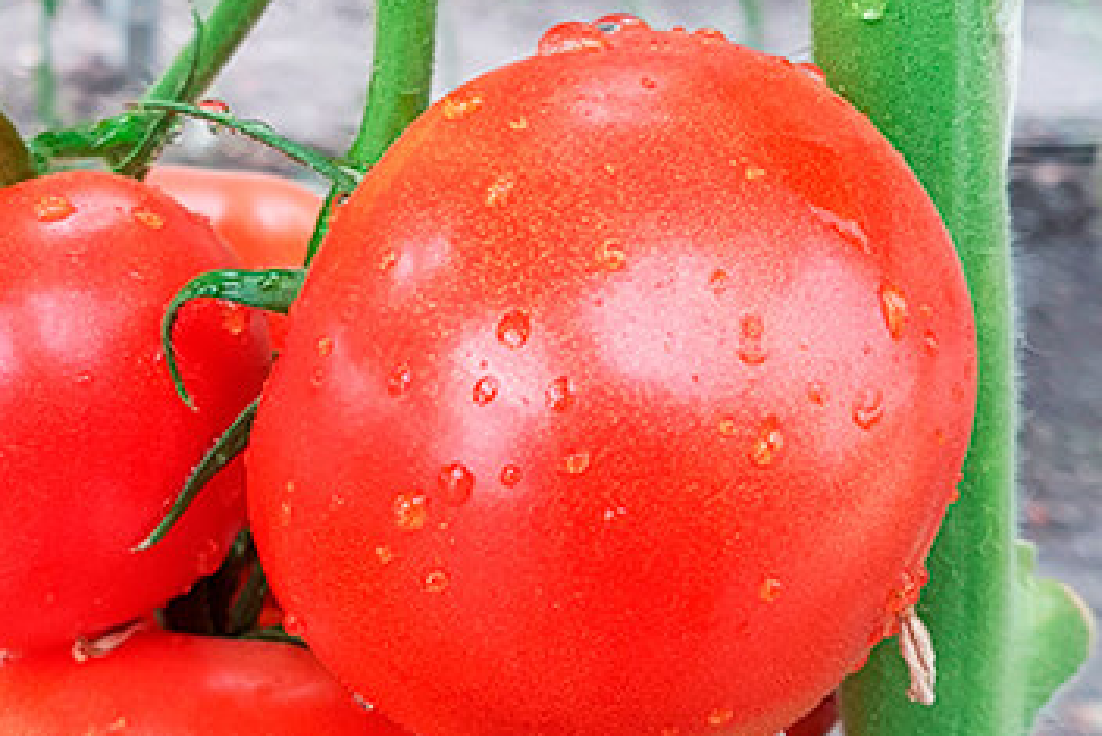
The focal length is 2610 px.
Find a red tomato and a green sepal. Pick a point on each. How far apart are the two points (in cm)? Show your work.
Red tomato: at (618, 405), depth ≈ 26.6 cm
Green sepal: at (267, 142), depth ≈ 30.2 cm
Gap in the image plane ≈ 4.8 cm
Depth gap = 30.2 - 26.6 = 3.6 cm
Straight-line distance = sqrt(gap in the image plane^2 + depth gap^2) = sqrt(4.8^2 + 3.6^2) = 6.0 cm
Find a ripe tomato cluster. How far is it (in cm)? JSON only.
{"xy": [421, 515], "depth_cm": 27.2}
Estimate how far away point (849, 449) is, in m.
0.268
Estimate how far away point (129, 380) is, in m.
0.314
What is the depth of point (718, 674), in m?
0.271
